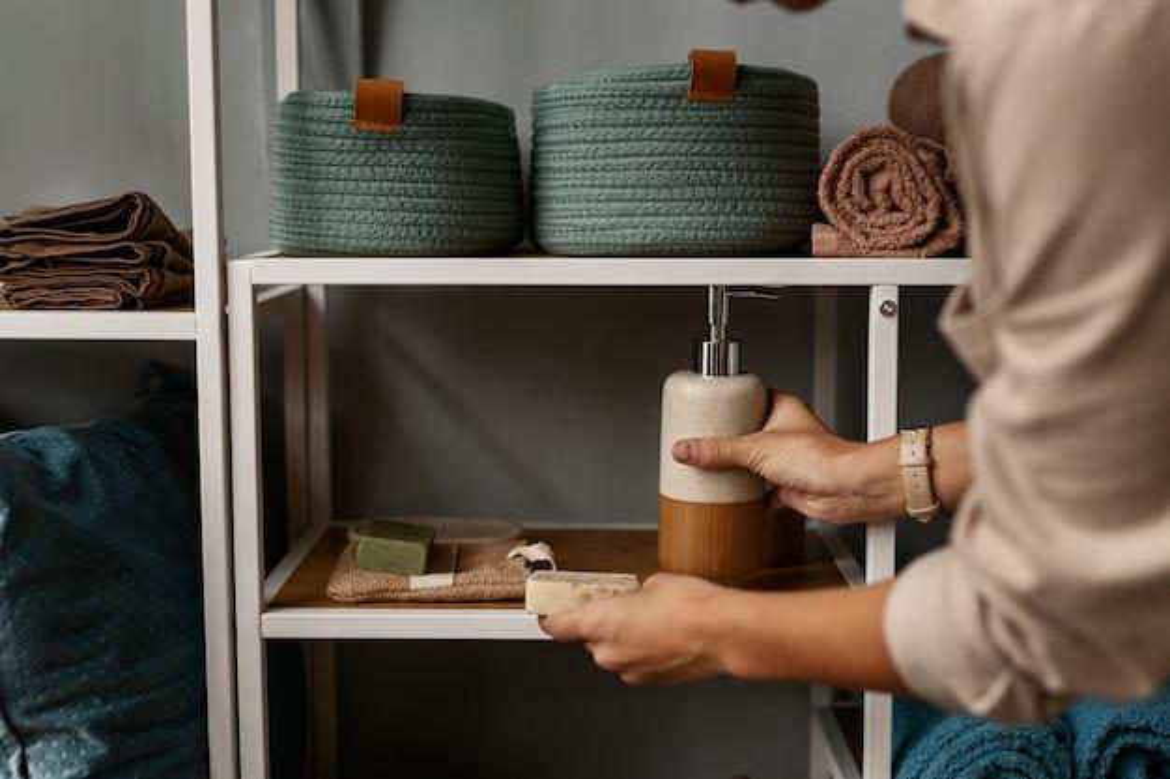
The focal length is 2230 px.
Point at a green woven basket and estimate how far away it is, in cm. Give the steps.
Pixel: (673, 163)
Endpoints: (531, 174), (819, 159)
Size in the image = √((819 − 531)² + (174 − 159)²) = 288 px
True size ≈ 19.1 cm
Depth = focal length × true size ÷ size in the image = 2230 × 19.1 ÷ 288 = 147.9 cm
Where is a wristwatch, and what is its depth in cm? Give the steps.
Pixel: (918, 473)
Endpoints: (913, 430), (924, 524)
Size in the image = √((924 − 913)² + (524 − 430)²) = 95 px
True size ≈ 6.1 cm
Depth = focal length × true size ÷ size in the image = 2230 × 6.1 ÷ 95 = 143.2 cm
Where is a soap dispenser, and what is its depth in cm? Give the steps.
Pixel: (699, 495)
Endpoints: (707, 578), (714, 286)
Size in the image = √((714 − 707)² + (578 − 286)²) = 292 px
True size ≈ 19.7 cm
Depth = focal length × true size ÷ size in the image = 2230 × 19.7 ÷ 292 = 150.4 cm
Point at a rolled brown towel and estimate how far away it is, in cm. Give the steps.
Pixel: (892, 195)
Endpoints: (832, 154), (961, 243)
Size in the image = √((961 − 832)² + (243 − 154)²) = 157 px
True size ≈ 10.4 cm
Depth = focal length × true size ÷ size in the image = 2230 × 10.4 ÷ 157 = 147.7 cm
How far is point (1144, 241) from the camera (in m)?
0.996
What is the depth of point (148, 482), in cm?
157.5
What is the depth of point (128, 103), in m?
1.773
